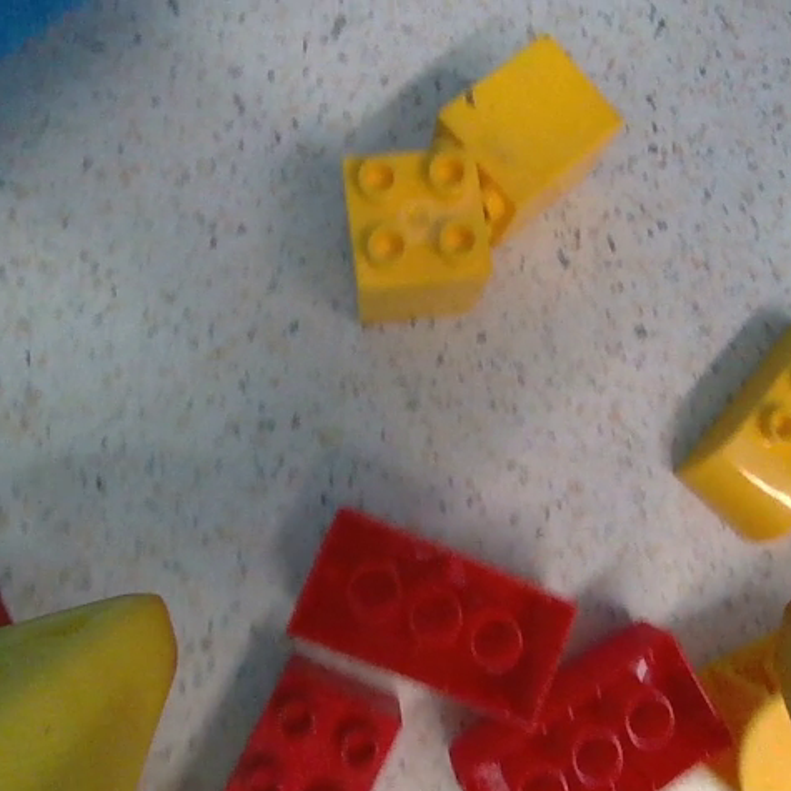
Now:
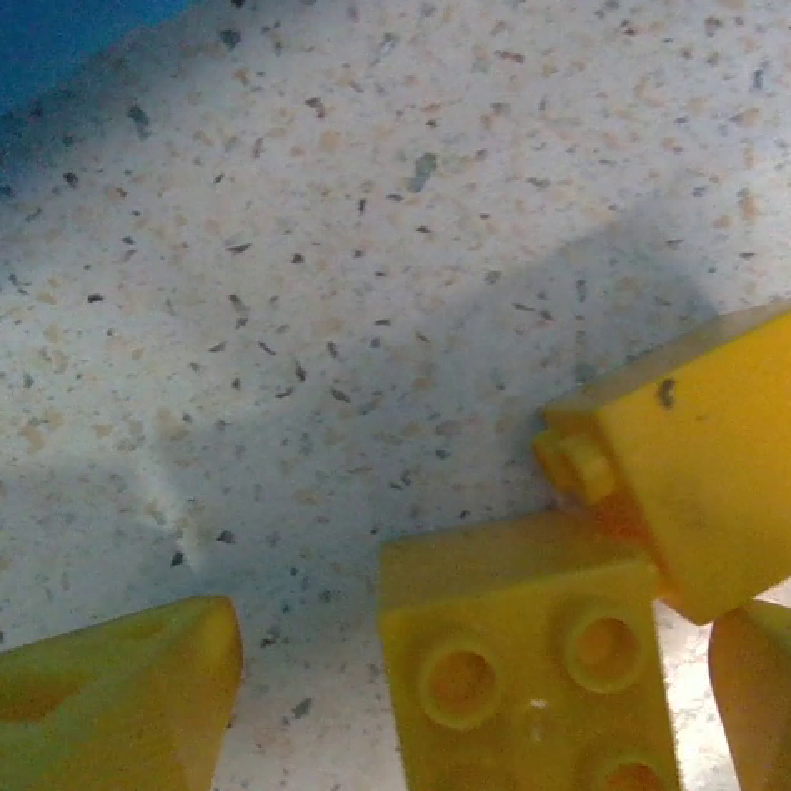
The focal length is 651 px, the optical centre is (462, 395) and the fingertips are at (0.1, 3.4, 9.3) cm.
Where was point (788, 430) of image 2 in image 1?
[533, 104]
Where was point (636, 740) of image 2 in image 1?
[464, 218]
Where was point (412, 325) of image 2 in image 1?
[340, 108]
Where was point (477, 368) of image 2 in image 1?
[381, 130]
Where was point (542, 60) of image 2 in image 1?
out of view
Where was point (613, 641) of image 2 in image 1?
[452, 171]
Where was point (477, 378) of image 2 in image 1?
[382, 138]
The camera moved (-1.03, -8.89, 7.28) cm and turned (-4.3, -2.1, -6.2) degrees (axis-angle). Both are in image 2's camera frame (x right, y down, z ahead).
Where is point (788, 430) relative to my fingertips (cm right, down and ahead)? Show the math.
Same point in image 1: (533, 104)
Lens distortion: small
With the camera's turn undone = (533, 104) rotated by (4.3, 2.1, 6.2) degrees = (595, 53)
Shift in y = 53 - 430 = -377 px
Pixels from centre = 53 - 395 = -342 px
Depth = (focal length · move down - pixels from centre · move ahead) / shift = (651 · (-8.89) - (-342) · 7.28) / (-377) = (-5787.39 - (-2489.76)) / (-377) = -3297.63 / (-377) = 8.7 cm
Right of the camera = (x - centre x) · depth / focal length = (788 - 462) · 8.7 / 651 = 4.4 cm
Down from the camera = (y - centre y) · depth / focal length = (430 - 395) · 8.7 / 651 = 0.5 cm
Offset = (right, down, depth) - fingertips = (4.4, 0.5, 8.7) - (0.1, 3.4, 9.3) = (4.3, -2.9, -0.6) cm
Between the fingers? no
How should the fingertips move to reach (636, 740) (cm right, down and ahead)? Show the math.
Same point in image 1: (464, 218)
Lens distortion: small
With the camera's turn undone = (464, 218) rotated by (4.3, 2.1, 6.2) degrees = (510, 167)
Shift in y = 167 - 740 = -573 px
Pixels from centre = 167 - 395 = -228 px
Depth = (focal length · move down - pixels from centre · move ahead) / shift = (651 · (-8.89) - (-228) · 7.28) / (-573) = (-5787.39 - (-1659.84)) / (-573) = -4127.55 / (-573) = 7.2 cm
Right of the camera = (x - centre x) · depth / focal length = (636 - 462) · 7.2 / 651 = 1.9 cm
Down from the camera = (y - centre y) · depth / focal length = (740 - 395) · 7.2 / 651 = 3.8 cm
Offset = (right, down, depth) - fingertips = (1.9, 3.8, 7.2) - (0.1, 3.4, 9.3) = (1.8, 0.4, -2.1) cm
Between the fingers? yes
